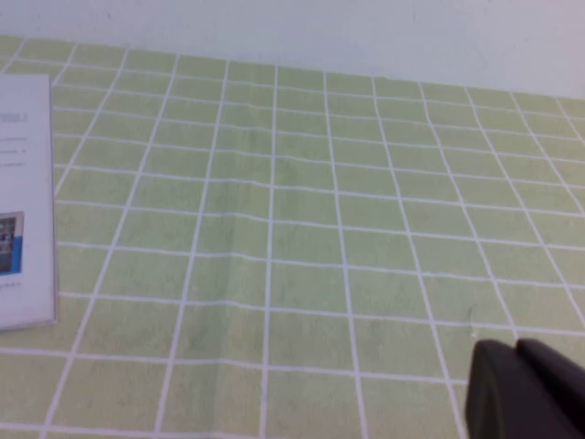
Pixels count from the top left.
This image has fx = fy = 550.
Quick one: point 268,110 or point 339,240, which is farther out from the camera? Point 268,110, it's more distant.
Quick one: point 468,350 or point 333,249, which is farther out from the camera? Point 333,249, it's more distant.
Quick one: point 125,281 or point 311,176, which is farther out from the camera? Point 311,176, it's more distant.
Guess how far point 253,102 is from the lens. About 19.8 in from the camera.
